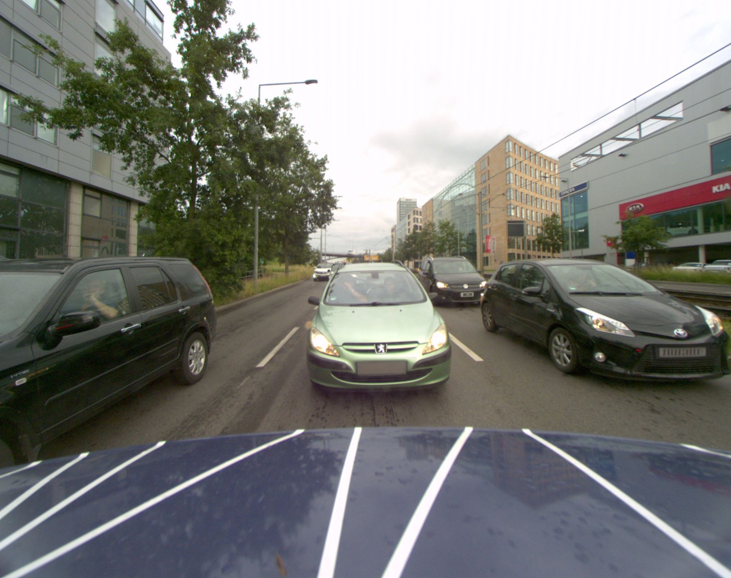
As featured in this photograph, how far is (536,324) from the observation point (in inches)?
195

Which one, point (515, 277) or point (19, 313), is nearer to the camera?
point (19, 313)

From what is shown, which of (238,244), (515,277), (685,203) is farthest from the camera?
(685,203)

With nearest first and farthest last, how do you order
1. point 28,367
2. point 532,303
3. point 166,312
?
point 28,367 → point 166,312 → point 532,303

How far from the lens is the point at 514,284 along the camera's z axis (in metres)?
5.83

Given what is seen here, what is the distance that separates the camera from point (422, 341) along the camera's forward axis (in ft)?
12.1

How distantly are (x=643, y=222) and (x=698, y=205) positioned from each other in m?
10.8

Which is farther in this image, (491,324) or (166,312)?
(491,324)

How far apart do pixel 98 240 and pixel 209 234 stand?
1721 centimetres

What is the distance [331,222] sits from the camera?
2758cm

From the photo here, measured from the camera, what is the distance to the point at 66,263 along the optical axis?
19.5 metres

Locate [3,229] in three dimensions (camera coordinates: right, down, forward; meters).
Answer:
(-18.21, -2.97, 15.93)

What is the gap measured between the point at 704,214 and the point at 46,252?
65.3m

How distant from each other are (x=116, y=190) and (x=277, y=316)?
66.5 feet

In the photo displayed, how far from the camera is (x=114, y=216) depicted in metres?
23.0

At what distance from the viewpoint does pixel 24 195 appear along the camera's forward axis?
16.8 m

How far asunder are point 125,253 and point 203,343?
2524cm

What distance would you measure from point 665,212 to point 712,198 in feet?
16.4

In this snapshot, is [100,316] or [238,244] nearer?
[100,316]

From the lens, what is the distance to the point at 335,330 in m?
3.97

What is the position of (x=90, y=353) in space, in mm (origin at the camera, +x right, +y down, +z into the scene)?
(-2196, 513, 2627)

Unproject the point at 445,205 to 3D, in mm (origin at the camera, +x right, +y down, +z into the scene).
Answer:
(7729, -8108, 31074)

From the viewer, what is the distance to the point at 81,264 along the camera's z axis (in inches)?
807
